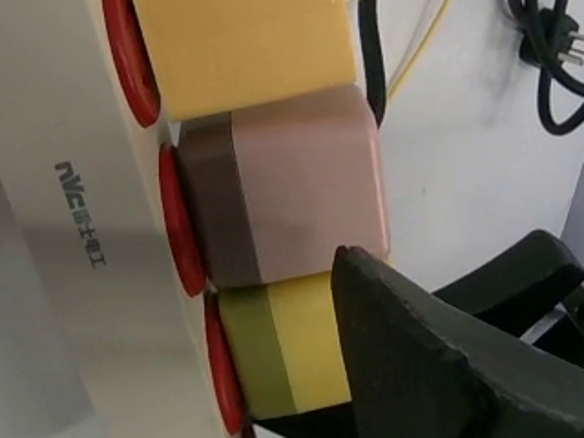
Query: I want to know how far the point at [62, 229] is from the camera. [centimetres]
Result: 13.9
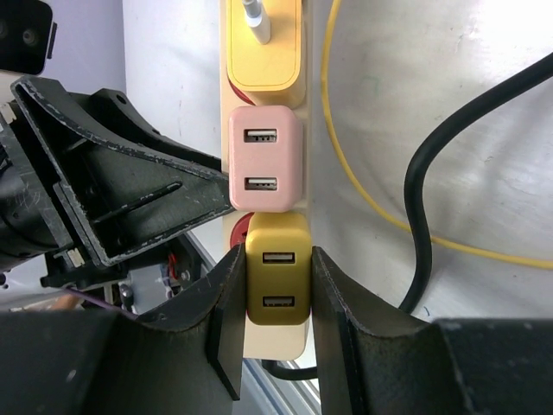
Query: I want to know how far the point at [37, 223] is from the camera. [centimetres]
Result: 18.9
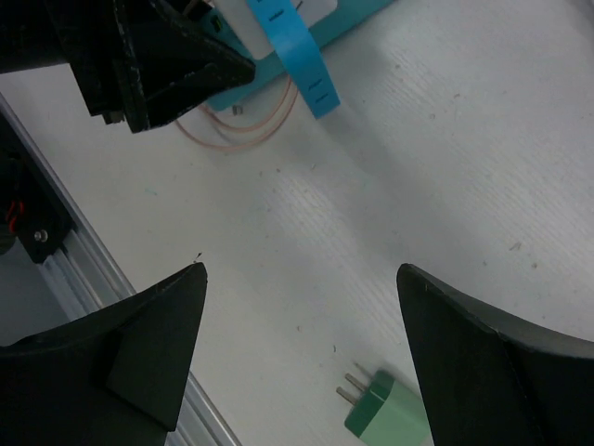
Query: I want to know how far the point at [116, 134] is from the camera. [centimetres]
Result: 35.0
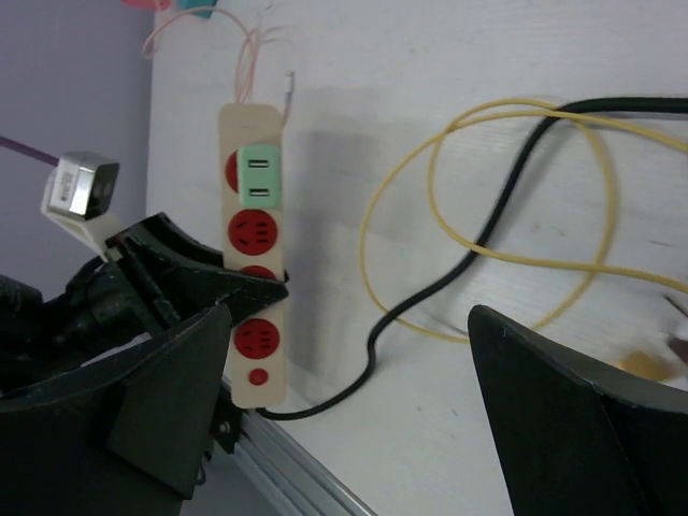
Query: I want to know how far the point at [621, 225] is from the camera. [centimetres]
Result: 22.0
